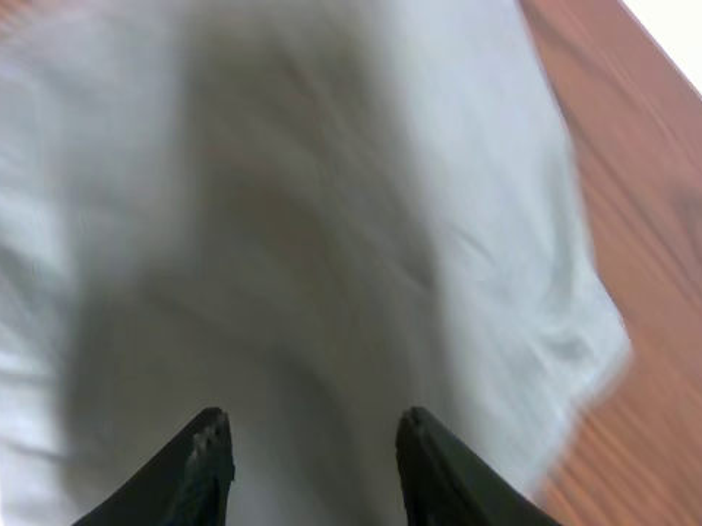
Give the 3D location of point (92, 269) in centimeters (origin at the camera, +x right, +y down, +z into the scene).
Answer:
(-11.0, 0.3, 19.4)

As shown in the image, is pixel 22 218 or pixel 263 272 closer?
pixel 22 218

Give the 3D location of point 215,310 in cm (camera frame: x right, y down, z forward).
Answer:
(-6.2, 2.2, 21.2)

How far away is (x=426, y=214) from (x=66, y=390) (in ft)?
0.65

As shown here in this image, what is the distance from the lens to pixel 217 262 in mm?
216

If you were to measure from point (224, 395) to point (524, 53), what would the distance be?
11.39 inches

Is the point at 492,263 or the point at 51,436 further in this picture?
the point at 492,263

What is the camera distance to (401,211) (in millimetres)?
264

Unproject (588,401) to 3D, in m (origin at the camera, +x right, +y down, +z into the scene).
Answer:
(0.150, 0.088, 0.310)

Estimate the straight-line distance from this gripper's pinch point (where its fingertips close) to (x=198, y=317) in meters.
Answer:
0.13

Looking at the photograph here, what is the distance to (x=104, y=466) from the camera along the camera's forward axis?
7.26 inches

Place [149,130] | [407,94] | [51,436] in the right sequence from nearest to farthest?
[51,436], [149,130], [407,94]

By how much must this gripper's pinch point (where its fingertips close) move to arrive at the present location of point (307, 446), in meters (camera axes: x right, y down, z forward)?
(-0.013, 0.053, 0.128)

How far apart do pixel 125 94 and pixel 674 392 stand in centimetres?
39.4

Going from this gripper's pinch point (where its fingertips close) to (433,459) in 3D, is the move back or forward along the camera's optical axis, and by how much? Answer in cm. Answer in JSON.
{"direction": "back", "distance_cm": 2.4}

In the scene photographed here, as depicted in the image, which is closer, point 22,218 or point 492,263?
point 22,218

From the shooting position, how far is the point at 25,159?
18.7 centimetres

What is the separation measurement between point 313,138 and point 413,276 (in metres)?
0.09

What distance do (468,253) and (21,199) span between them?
0.23 m

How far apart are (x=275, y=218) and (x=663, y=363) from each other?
0.963ft

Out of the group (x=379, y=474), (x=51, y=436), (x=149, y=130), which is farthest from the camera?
(x=379, y=474)

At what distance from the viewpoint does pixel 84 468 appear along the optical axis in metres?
0.18

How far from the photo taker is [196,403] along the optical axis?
20.3 centimetres

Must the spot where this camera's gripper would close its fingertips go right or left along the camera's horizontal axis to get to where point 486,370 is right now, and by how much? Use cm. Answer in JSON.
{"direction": "right", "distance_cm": 8.5}

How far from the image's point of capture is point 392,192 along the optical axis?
26.4 centimetres

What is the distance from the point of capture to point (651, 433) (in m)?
0.33

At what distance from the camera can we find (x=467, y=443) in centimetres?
26.8
